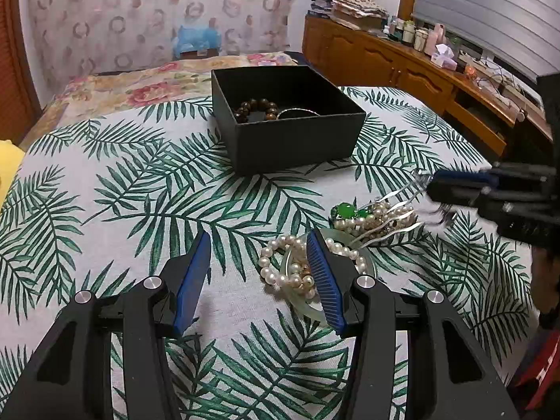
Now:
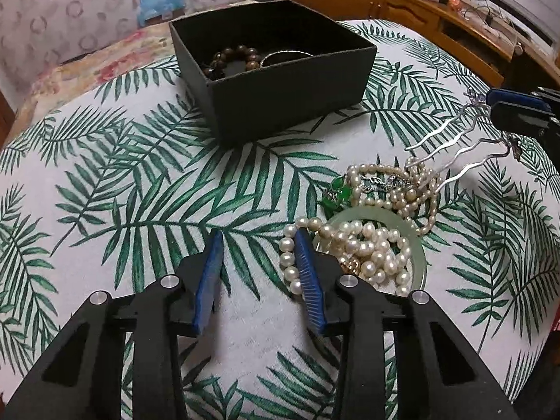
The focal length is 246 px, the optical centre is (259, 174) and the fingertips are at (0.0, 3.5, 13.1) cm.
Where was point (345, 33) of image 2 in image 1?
[345, 100]
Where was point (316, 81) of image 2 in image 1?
[314, 136]
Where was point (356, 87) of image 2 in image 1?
[347, 144]
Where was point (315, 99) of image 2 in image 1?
[314, 150]
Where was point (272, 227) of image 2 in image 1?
[264, 234]
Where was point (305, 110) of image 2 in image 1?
[304, 156]
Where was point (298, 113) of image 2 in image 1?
[299, 158]
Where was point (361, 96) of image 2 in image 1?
[351, 152]
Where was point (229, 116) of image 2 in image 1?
[247, 151]
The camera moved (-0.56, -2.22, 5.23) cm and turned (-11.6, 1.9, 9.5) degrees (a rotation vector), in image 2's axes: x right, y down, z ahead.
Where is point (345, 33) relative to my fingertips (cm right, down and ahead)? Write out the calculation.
Match in image 1: (345, 100)
Lens distortion: too large to triangulate
Estimated depth ≈ 16.8 cm
Right of the camera ≈ 7.0 cm
Down from the camera ≈ -11.5 cm
From the fingertips = (right, down, depth) − fingertips = (7.0, -11.5, 16.8) − (0.0, 3.5, 13.1) = (7.0, -15.0, 3.7) cm
Between the fingers? no
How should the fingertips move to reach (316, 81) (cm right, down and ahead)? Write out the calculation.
Match in image 1: (314, 136)
Lens distortion: too large to triangulate
Estimated depth ≈ 14.9 cm
Right of the camera ≈ 3.7 cm
Down from the camera ≈ -6.0 cm
From the fingertips = (right, down, depth) − fingertips = (3.7, -6.0, 14.9) − (0.0, 3.5, 13.1) = (3.7, -9.5, 1.8) cm
Between the fingers? no
